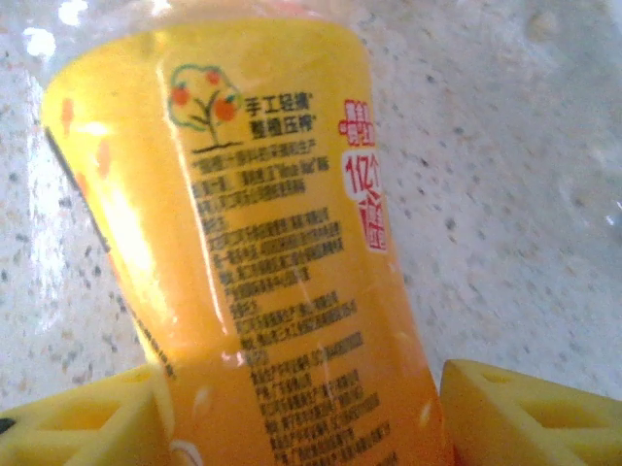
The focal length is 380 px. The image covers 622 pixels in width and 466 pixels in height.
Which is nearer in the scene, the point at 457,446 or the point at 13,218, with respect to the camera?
the point at 457,446

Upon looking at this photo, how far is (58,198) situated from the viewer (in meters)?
0.108

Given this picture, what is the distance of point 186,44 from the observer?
0.171 ft

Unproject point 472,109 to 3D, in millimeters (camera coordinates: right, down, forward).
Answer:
(52, -41, 122)

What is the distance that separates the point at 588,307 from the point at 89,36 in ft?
0.619

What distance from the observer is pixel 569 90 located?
12.6cm

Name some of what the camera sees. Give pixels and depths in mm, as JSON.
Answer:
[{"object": "yellow-label bottle", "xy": [273, 244], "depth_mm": 57}]

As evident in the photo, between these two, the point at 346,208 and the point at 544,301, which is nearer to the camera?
the point at 346,208

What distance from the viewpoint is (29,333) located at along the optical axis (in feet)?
0.370

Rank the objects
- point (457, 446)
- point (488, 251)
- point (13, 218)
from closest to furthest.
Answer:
point (457, 446)
point (13, 218)
point (488, 251)

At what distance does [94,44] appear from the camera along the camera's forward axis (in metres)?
0.102

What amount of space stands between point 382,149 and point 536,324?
8.9 cm

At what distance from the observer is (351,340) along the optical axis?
6.2 centimetres

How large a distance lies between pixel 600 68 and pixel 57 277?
0.610 feet

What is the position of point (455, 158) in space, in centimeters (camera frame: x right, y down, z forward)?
(4.7, -2.6, 12.4)

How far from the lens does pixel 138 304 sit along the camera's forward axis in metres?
0.060

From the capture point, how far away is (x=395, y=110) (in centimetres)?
11.8
